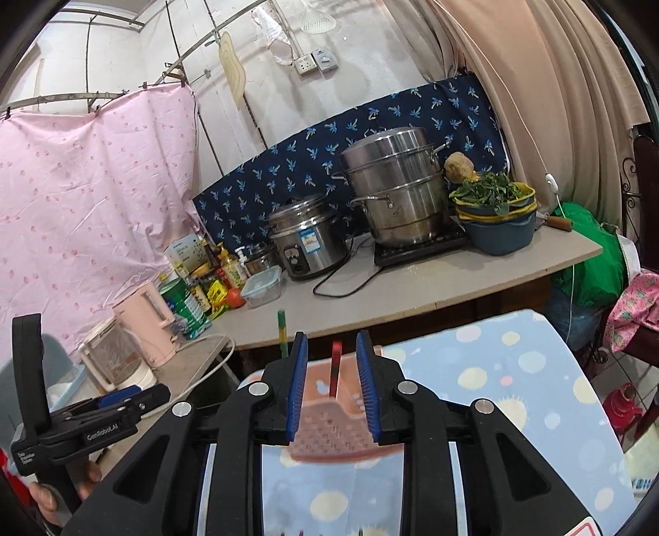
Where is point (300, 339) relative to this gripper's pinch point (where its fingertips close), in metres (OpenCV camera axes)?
(-0.015, -0.008, -0.017)

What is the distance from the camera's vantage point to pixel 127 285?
0.742 meters

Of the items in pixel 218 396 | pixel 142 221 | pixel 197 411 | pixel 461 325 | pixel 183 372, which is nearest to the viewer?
pixel 197 411

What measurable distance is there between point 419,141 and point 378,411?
0.689 m

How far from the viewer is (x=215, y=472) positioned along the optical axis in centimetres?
4.2

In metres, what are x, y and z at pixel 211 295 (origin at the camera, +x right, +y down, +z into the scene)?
(-0.509, 0.077, 0.995)

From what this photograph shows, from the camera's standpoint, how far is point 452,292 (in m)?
0.509

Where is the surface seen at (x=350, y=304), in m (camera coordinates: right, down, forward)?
(0.049, 0.068, 0.643)

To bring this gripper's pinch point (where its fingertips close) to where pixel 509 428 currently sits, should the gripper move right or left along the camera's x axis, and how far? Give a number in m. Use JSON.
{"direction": "right", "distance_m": 0.050}

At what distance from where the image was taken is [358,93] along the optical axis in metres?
0.913

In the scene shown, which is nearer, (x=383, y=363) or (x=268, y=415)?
(x=268, y=415)

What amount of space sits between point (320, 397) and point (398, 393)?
28.1cm

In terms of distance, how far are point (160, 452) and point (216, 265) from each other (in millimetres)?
1139

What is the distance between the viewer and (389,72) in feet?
2.765

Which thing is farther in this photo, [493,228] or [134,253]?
[134,253]

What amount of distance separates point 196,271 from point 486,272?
44.63 inches

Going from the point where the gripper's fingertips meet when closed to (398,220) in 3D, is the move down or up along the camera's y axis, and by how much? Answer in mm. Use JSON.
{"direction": "up", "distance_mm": 190}

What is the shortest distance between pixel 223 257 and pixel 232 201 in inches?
11.36

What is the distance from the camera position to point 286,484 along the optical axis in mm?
280

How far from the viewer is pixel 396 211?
2.134 feet

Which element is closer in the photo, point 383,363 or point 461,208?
point 383,363

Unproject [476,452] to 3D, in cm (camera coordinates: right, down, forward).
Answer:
(4.0, 4.8, 4.9)

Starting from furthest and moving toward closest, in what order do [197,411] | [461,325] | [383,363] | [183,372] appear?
[461,325] > [183,372] > [383,363] > [197,411]

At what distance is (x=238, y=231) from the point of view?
1.220 meters

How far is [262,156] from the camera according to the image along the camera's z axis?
0.997 metres

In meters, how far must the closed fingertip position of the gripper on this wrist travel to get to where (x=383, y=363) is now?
0.042

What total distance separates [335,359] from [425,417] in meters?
0.151
